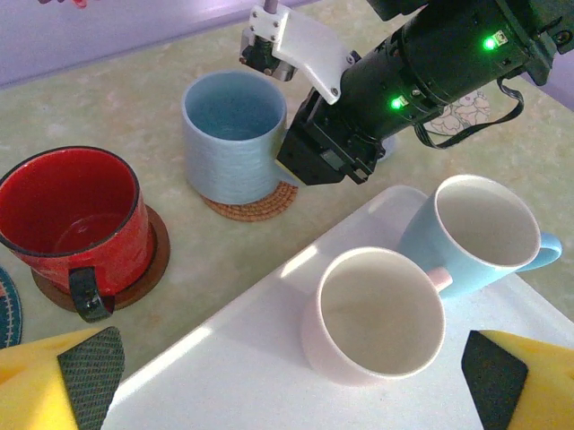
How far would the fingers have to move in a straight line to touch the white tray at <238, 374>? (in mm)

204 millimeters

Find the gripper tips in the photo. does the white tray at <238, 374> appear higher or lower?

Lower

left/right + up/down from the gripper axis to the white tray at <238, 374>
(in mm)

41 millimeters left and 168 millimeters down

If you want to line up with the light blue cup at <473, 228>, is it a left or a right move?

Right

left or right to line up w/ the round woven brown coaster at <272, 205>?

Left

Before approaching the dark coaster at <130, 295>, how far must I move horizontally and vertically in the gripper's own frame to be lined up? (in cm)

13.0 centimeters left and 12.3 centimeters down

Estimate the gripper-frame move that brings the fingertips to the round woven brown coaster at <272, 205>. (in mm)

21 millimeters left, 95 millimeters down and 250 millimeters forward

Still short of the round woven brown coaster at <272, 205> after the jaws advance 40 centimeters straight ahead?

No

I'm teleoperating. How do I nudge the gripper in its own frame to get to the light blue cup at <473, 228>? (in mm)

159 millimeters right, 89 millimeters down and 198 millimeters forward

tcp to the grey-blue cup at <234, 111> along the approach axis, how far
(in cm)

28.2 centimeters

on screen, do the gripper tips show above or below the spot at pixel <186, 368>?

Above

